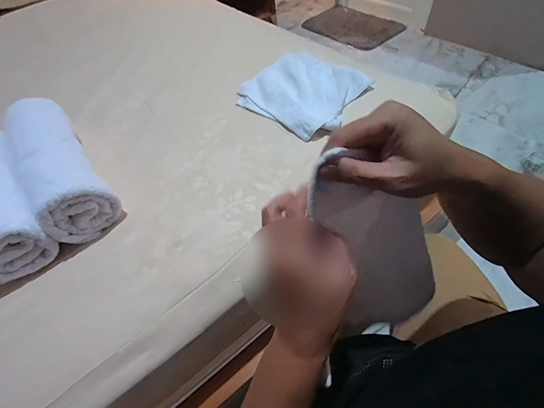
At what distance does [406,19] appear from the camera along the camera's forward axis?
1760 mm

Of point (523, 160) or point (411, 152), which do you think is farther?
point (523, 160)

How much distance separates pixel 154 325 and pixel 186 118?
0.42 m

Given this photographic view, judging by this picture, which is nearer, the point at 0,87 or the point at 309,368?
the point at 309,368

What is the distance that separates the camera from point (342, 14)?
69.01 inches

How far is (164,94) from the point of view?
715mm

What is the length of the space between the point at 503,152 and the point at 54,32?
1.82 m

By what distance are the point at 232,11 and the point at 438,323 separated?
43.97 inches

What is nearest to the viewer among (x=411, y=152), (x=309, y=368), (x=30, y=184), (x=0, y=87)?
(x=411, y=152)

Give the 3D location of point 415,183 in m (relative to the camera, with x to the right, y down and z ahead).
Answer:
(0.108, -0.016, 0.218)

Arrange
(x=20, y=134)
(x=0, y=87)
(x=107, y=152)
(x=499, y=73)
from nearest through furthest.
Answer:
1. (x=20, y=134)
2. (x=107, y=152)
3. (x=0, y=87)
4. (x=499, y=73)

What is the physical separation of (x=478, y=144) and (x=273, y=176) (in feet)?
3.53

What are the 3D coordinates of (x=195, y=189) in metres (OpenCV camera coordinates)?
(-0.135, -0.025, 0.510)

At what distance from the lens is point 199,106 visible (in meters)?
0.65

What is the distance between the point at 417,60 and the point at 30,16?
175.1 cm

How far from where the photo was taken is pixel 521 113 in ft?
3.94

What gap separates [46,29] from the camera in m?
1.15

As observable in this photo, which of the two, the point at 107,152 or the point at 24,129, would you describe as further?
the point at 107,152

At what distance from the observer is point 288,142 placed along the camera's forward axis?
1.799 feet

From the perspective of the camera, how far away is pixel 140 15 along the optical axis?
1.27 m

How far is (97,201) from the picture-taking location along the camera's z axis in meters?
0.45

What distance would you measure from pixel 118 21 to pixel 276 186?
126.2cm

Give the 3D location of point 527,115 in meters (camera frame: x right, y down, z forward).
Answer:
(1.044, -0.362, 1.185)
